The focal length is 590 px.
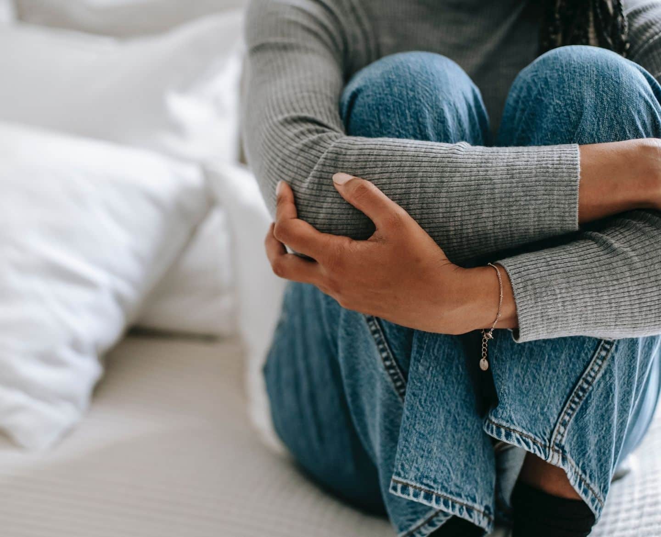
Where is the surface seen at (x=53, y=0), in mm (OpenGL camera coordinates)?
(-526, 509, -1121)

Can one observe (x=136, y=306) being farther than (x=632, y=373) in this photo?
Yes

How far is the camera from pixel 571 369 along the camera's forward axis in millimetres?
509

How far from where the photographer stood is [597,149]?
1.61 feet

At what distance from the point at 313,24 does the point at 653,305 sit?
0.46 m

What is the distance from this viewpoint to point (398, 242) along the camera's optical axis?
1.58ft

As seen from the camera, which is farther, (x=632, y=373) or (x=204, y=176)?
(x=204, y=176)

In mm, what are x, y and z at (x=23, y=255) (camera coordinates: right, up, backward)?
(-401, 16, -771)

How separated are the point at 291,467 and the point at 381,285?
0.38m

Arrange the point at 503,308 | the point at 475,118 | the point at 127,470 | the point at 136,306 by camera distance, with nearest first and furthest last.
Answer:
the point at 503,308
the point at 475,118
the point at 127,470
the point at 136,306

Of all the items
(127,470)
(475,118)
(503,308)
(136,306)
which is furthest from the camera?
(136,306)

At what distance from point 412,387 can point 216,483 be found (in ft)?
1.00

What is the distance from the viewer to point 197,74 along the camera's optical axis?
0.96 m

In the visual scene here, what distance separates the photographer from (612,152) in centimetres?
49

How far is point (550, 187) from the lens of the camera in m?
0.48

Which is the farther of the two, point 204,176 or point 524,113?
point 204,176

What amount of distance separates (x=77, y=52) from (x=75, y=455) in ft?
2.16

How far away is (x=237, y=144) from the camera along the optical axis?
3.49 ft

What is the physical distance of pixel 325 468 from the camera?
695mm

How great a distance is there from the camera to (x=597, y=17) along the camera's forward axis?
2.07 ft

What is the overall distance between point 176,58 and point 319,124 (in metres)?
0.49

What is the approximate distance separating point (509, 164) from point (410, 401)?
22cm

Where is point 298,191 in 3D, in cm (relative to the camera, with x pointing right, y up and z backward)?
(-3, 7, -55)
